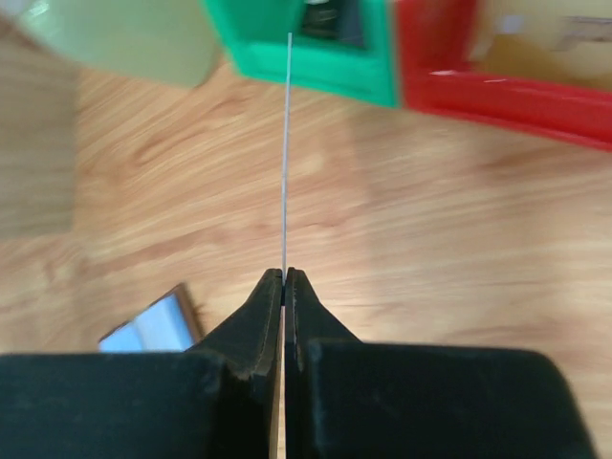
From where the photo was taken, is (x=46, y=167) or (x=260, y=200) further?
(x=46, y=167)

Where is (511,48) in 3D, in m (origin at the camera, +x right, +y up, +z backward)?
(0.105, 0.093, -0.215)

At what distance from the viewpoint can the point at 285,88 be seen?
29.8cm

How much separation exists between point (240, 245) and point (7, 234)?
0.280 m

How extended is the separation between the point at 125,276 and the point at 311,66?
1.008ft

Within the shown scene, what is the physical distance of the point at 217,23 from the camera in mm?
246

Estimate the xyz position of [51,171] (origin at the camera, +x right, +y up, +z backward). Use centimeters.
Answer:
(-28.5, 6.5, -44.1)

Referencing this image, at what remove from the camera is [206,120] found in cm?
34.3

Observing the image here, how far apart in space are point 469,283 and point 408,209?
0.184ft

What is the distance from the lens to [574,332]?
220 millimetres

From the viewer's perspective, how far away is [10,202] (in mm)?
415

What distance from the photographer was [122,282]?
0.430 m

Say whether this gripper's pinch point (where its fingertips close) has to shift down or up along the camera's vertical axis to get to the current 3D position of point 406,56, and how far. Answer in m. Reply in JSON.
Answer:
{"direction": "up", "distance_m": 0.098}

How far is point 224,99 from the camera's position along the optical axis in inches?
12.95

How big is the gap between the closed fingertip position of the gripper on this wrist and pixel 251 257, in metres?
0.184

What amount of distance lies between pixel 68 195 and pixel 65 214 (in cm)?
2.3

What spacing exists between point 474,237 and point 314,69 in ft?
0.441

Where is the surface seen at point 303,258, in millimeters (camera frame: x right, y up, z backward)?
(-2, -22, -304)

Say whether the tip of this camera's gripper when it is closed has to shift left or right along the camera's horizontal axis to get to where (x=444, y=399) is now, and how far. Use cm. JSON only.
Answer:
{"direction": "right", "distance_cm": 2.5}

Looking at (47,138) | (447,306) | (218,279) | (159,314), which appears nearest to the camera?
(447,306)

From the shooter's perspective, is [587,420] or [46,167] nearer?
[587,420]

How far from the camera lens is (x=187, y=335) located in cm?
36.8

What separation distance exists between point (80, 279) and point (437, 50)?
457mm

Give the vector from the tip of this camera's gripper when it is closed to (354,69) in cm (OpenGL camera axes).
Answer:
(4.0, 10.4, -7.4)

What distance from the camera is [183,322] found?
0.370 metres

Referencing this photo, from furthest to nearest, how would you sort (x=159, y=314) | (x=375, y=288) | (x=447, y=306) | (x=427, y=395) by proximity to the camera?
(x=159, y=314), (x=375, y=288), (x=447, y=306), (x=427, y=395)

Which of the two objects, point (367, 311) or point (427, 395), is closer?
point (427, 395)
